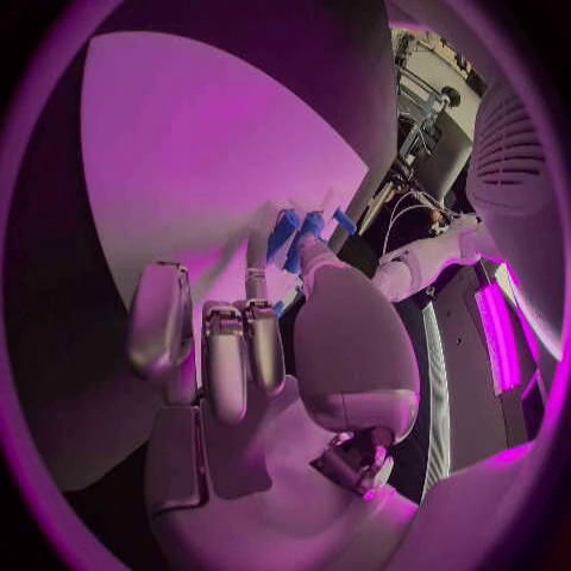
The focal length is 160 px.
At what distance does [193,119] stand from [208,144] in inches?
0.53

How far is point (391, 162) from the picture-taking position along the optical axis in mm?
456

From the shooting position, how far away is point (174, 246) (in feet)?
0.26

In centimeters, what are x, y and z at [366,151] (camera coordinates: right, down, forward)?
(14.3, -17.8, 21.2)

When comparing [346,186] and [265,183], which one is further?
[346,186]

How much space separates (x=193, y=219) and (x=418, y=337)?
8.860 ft

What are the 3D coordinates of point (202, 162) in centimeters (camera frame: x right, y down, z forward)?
(-3.9, -4.8, 6.4)

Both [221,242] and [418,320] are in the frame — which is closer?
[221,242]

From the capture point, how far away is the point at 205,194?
0.08m

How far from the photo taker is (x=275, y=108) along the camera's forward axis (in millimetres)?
72

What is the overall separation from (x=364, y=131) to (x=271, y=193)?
0.17 metres

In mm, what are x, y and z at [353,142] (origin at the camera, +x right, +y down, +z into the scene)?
(92, -145, 161)

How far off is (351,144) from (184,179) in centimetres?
19.4

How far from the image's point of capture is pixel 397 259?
37.4cm

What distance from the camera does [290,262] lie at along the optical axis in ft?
0.58

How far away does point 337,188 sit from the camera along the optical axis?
21.1cm

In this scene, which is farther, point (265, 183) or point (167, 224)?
point (265, 183)

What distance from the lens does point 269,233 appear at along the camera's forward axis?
0.15 m

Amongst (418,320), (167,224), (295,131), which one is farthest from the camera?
(418,320)

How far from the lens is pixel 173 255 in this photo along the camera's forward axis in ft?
0.27

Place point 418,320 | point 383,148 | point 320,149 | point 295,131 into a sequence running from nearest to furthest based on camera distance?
1. point 295,131
2. point 320,149
3. point 383,148
4. point 418,320

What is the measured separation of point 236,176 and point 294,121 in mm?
51

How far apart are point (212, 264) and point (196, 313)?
0.04 m
